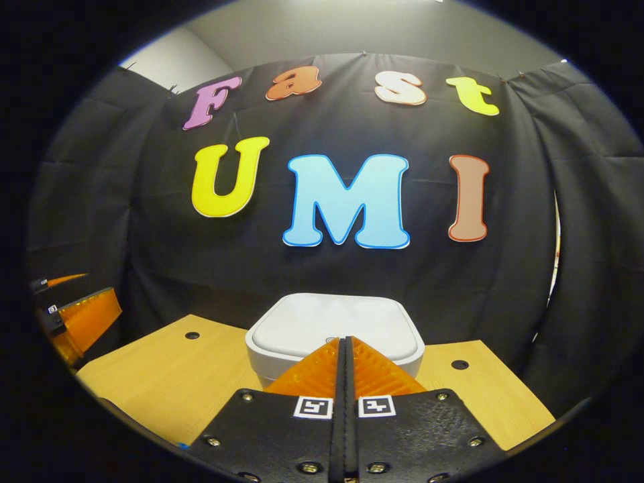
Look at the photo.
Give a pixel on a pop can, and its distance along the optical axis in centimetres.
No pop can in view, so I can't say.
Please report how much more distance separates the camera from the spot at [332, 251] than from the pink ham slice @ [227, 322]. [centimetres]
I don't see any pink ham slice in this image.
